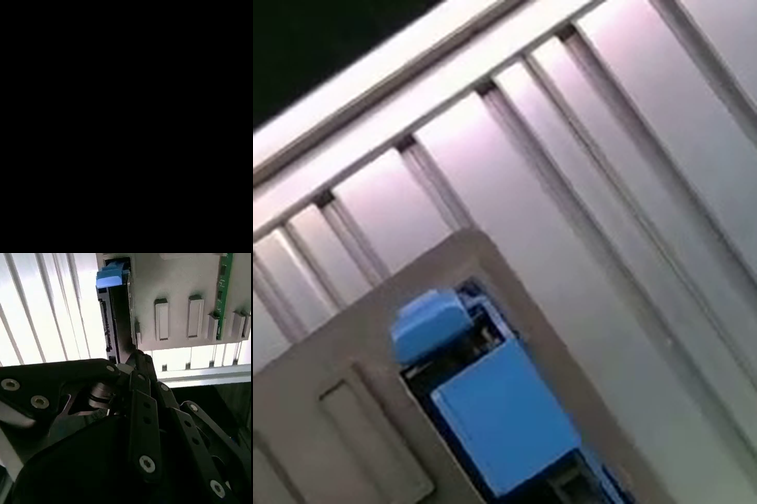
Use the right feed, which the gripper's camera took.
The point at <342, 470>: less than 200 millimeters from camera?
1: No
2: Yes
1: No
Which has more distance from the camera: the disk near <504, 414> or the rail near <429, 62>?
1: the disk
2: the rail
2: the rail
What's the depth to the point at <323, 164>?
1: 1362 millimeters
2: 326 millimeters
3: 525 millimeters
4: 846 millimeters
2: 326 millimeters
Tell me: the point at <311, 58> or the point at <660, 476>, which is nearer the camera?
1: the point at <660, 476>
2: the point at <311, 58>
1: the point at <660, 476>
Between the point at <534, 476> and the point at <427, 46>, which is nearer the lens?
1: the point at <534, 476>
2: the point at <427, 46>
1: the point at <534, 476>
